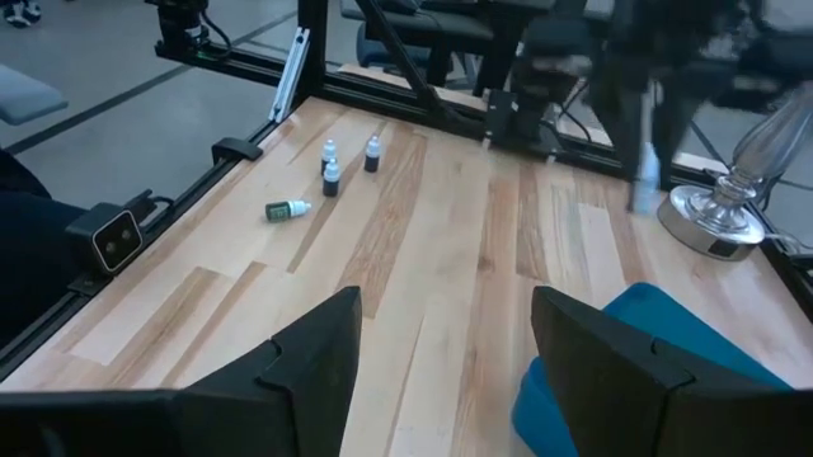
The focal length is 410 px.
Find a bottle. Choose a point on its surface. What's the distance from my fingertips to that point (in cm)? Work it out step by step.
Where the fingertips would meet: pixel (447, 301), depth ≈ 10.9 cm
Bottle: pixel (283, 210), depth ≈ 45.0 cm
Forward = object depth - fingertip depth = 45.0 - 10.9 = 34.1 cm
Right of the fingertips ≈ -14.5 cm
Down from the fingertips ≈ -4.1 cm
Total distance = sqrt(forward^2 + right^2 + down^2) = sqrt(34.1^2 + (-14.5)^2 + (-4.1)^2) = 37.3 cm
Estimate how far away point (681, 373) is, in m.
0.061
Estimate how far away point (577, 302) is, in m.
0.095
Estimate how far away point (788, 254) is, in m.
0.544
